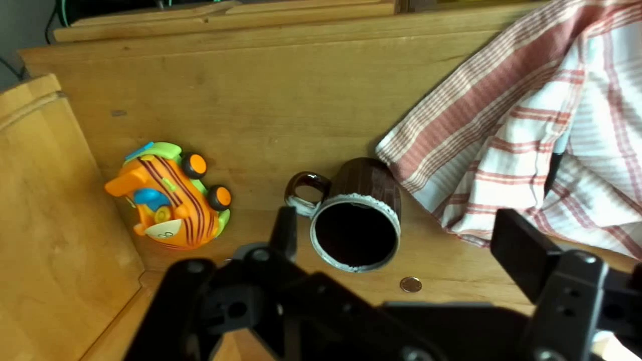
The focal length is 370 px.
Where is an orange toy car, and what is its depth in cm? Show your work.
Location: (175, 200)
Edges: (134, 152), (207, 242)
Size in pixels = sqrt((207 - 134)^2 + (242 - 152)^2) = 116 px
Actual size ≈ 11.7 cm
Depth = focal length * actual size / size in pixels = 370 * 11.7 / 116 = 37.3 cm
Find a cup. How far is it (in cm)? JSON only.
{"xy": [366, 178], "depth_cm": 30.3}
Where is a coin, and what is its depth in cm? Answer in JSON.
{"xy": [411, 285], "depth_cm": 42.8}
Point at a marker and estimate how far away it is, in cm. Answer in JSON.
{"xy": [553, 172], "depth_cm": 31.0}
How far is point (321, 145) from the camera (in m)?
0.358
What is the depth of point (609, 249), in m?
0.349
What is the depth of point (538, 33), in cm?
26.7
